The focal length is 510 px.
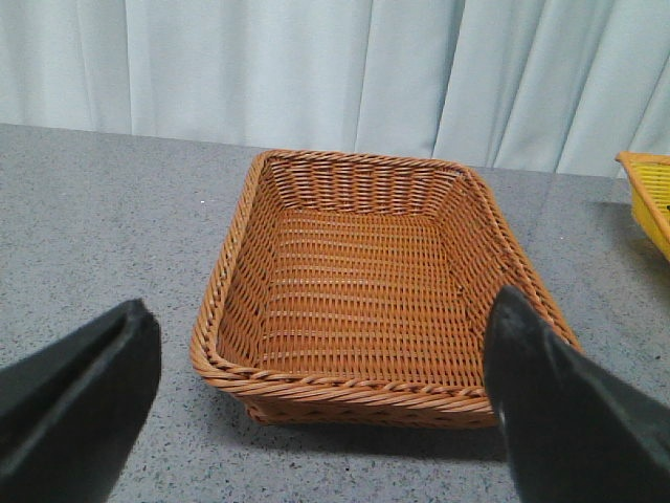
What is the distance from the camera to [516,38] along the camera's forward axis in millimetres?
666

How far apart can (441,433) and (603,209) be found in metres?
0.462

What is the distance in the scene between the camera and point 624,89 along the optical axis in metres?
0.701

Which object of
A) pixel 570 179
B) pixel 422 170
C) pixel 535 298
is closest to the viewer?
pixel 535 298

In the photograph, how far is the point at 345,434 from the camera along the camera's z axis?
1.086ft

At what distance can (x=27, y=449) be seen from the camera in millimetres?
63

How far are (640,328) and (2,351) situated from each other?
0.512m

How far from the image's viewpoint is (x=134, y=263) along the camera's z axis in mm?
467

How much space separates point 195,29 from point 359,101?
0.230 metres

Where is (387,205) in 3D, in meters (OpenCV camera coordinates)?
(0.058, -0.025, 0.571)

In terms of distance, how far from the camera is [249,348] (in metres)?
0.357

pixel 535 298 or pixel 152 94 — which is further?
pixel 152 94

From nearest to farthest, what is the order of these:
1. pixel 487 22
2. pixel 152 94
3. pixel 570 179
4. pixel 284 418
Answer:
pixel 284 418 → pixel 487 22 → pixel 152 94 → pixel 570 179

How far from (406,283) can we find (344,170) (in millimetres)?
159

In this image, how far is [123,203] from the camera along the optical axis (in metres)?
0.558

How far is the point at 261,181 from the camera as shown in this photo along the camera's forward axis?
0.508m

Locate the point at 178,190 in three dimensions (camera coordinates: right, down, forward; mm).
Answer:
(-182, -44, 596)

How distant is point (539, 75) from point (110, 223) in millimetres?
566

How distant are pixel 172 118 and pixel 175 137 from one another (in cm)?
2.8

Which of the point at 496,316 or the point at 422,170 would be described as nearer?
the point at 496,316

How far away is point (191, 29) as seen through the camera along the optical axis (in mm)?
655

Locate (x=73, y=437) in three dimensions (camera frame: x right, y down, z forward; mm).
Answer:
(-37, 29, 72)

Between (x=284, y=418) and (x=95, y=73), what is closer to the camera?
(x=284, y=418)
